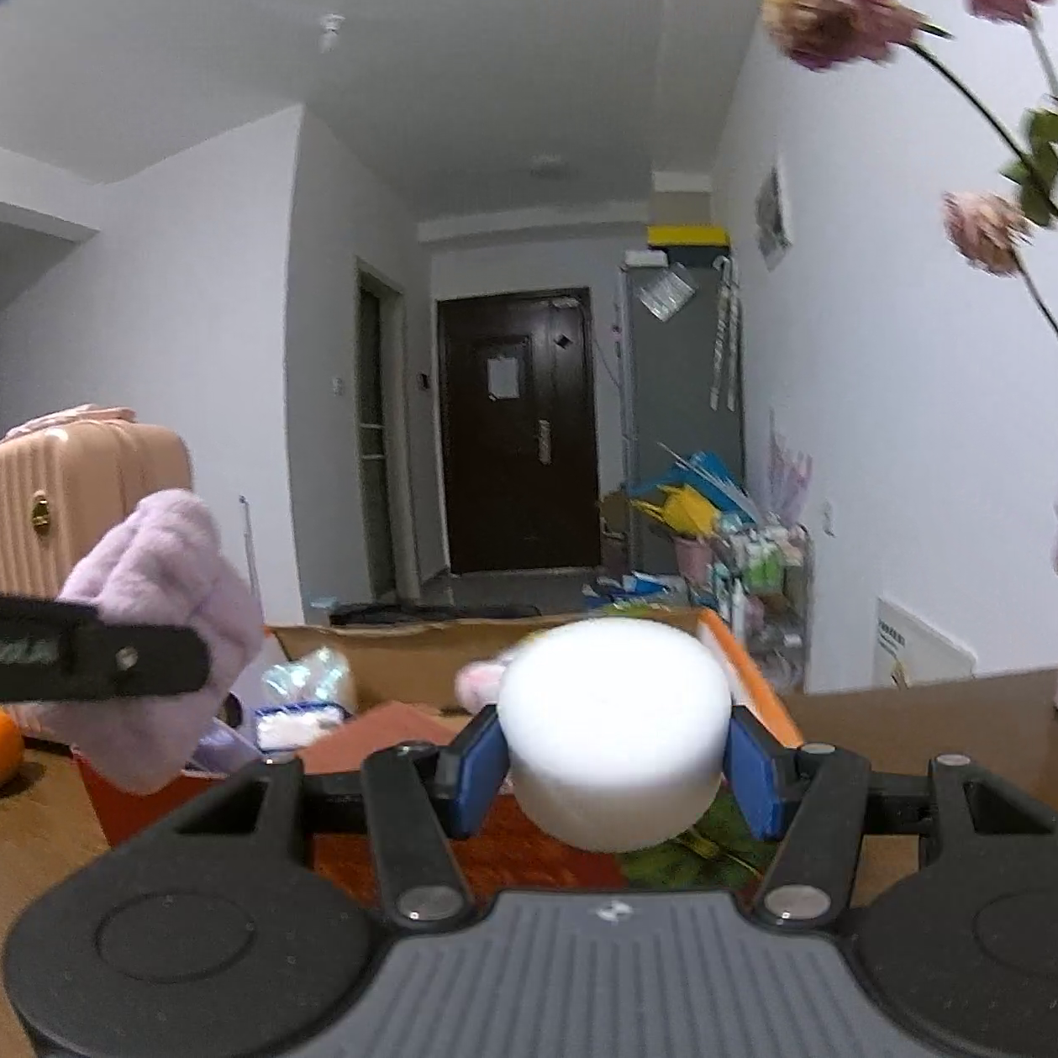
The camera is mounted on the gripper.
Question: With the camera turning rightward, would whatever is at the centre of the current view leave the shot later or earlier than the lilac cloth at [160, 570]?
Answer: Later

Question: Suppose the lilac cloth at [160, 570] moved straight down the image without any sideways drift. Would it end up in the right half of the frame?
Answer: No

